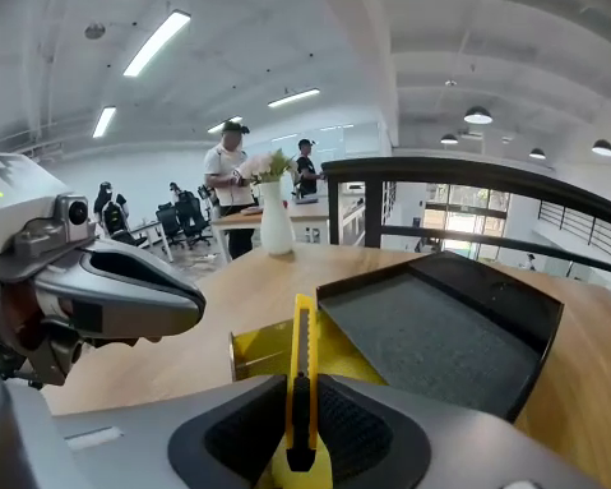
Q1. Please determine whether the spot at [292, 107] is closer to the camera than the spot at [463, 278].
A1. No.

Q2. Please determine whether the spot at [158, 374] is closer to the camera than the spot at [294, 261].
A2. Yes.

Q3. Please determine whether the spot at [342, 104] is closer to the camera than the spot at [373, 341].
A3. No.

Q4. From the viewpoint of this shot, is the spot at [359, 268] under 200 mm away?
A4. No.

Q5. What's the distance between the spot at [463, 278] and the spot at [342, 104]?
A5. 5409 mm.

